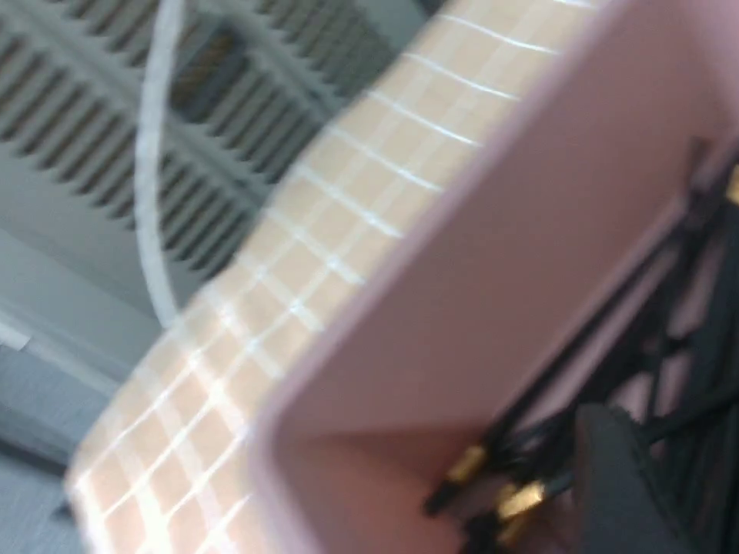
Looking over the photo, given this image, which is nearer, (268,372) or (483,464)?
(483,464)

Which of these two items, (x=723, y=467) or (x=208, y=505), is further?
(x=208, y=505)

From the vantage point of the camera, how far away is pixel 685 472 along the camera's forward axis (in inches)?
8.59

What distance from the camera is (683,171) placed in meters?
0.28

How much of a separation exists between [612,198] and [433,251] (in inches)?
3.10

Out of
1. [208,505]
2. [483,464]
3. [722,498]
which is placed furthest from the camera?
[208,505]

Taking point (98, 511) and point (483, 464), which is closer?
point (483, 464)

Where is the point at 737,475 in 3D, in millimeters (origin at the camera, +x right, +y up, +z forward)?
(115, -62, 211)

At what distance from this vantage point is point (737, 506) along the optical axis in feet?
0.68

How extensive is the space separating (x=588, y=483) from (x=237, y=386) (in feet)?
1.10

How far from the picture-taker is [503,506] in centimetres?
26.3

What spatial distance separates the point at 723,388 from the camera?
0.724 ft

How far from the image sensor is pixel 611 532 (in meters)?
0.08

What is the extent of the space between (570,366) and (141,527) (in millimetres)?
260

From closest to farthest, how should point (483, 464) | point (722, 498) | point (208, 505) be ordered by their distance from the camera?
point (722, 498) < point (483, 464) < point (208, 505)

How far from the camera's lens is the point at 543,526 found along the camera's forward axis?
25.2cm

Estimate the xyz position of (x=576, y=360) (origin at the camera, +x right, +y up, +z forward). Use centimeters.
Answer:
(8.2, -3.3, 27.2)

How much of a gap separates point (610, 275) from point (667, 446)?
0.08 meters

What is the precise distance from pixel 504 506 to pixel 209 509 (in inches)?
6.91

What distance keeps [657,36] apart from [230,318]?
11.57 inches

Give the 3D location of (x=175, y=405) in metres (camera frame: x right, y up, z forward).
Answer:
(-0.117, -0.078, 0.432)

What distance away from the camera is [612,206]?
0.26 metres

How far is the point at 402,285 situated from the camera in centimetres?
23.7
